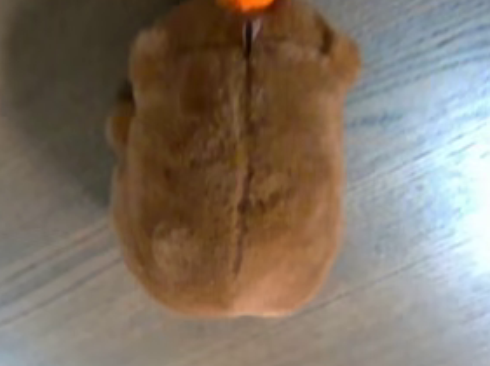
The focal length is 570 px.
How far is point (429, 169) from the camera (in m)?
0.249
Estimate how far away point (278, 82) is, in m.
0.163
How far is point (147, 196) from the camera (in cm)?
17.4
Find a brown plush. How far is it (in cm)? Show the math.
Location: (224, 131)
Endpoints: (210, 316), (242, 14)
Apparent size = √((242 − 210)² + (316 − 14)²) = 304 px
Real size ≈ 9.3 cm
Distance from the camera = focal length × real size ÷ apparent size = 570 × 9.3 ÷ 304 = 17.4 cm
